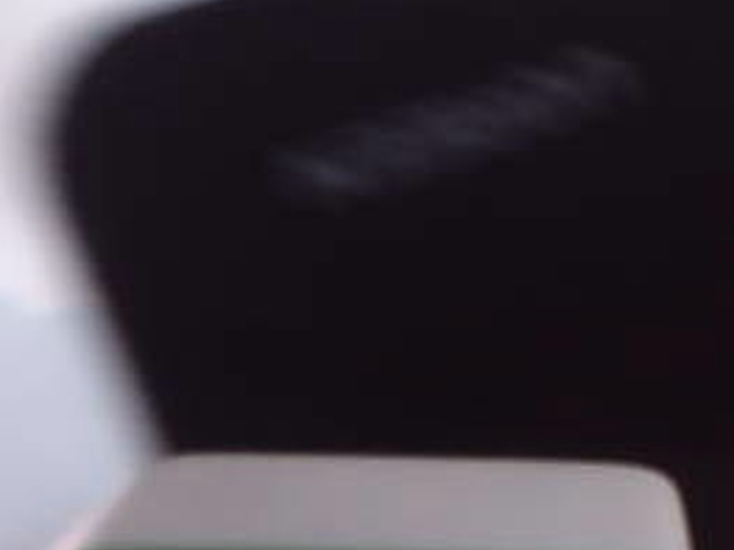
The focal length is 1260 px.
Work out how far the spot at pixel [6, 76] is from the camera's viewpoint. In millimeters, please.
~131 mm
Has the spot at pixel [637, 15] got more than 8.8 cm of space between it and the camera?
yes
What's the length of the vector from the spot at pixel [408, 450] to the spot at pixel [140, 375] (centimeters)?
~3.2 cm
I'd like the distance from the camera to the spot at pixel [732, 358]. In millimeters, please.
~152 mm
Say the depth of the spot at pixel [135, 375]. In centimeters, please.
~14.1 cm
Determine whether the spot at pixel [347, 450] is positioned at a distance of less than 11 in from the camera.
yes
